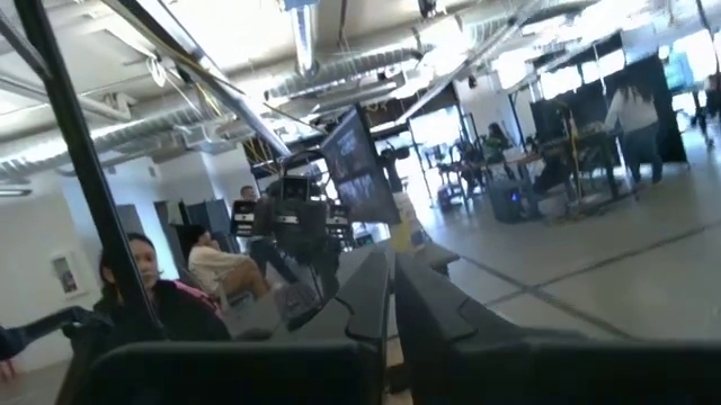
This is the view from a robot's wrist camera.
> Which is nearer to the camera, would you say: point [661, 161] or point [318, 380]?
For point [661, 161] versus point [318, 380], closer to the camera is point [318, 380].
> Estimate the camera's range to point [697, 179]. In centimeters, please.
The estimated depth of point [697, 179] from the camera is 440 centimetres.
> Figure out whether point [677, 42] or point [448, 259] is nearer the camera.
Between point [448, 259] and point [677, 42], the one that comes first in depth is point [448, 259].
